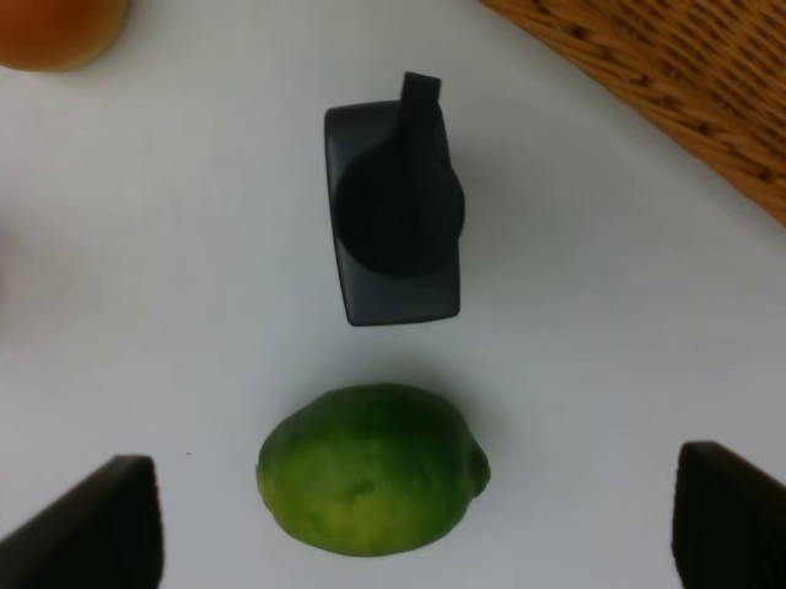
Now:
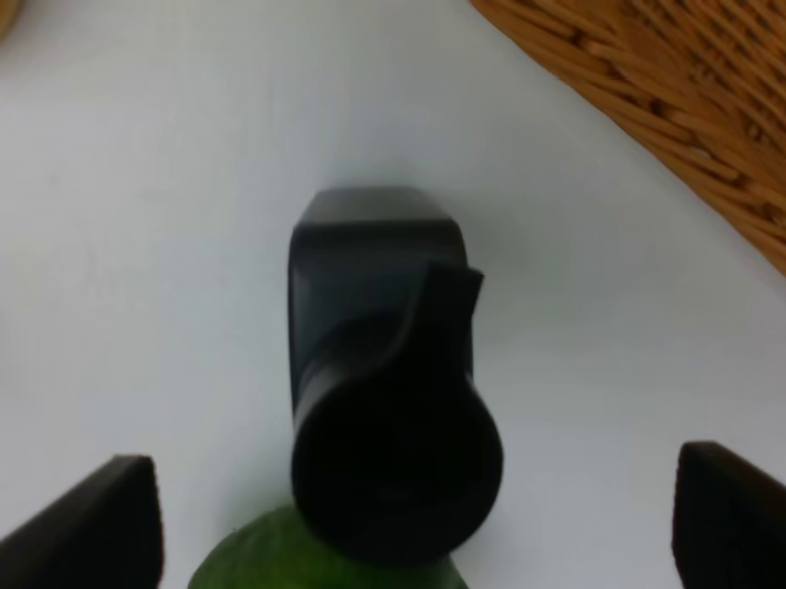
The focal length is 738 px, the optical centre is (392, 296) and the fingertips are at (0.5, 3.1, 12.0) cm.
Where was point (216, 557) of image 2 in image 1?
[278, 425]
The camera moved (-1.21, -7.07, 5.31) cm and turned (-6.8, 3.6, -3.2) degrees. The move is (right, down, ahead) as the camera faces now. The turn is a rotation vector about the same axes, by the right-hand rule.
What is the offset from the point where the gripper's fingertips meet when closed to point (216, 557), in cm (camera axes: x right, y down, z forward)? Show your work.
In image 1: (278, 425)
Lens distortion: small
Corrected for the turn = (278, 425) rotated by (6.8, -3.6, 3.2) degrees = (227, 329)
Shift in y = 329 - 557 = -228 px
Pixels from centre = 329 - 296 = 33 px
Depth = (focal length · move down - pixels from centre · move ahead) / shift = (738 · (-7.07) - 33 · 5.31) / (-228) = (-5217.66 - 175.23) / (-228) = -5392.89 / (-228) = 23.7 cm
Right of the camera = (x - centre x) · depth / focal length = (216 - 392) · 23.7 / 738 = -5.7 cm
Down from the camera = (y - centre y) · depth / focal length = (557 - 296) · 23.7 / 738 = 8.4 cm
Offset = (right, down, depth) - fingertips = (-5.7, 8.4, 23.7) - (0.5, 3.1, 12.0) = (-6.2, 5.3, 11.7) cm
Between the fingers? no
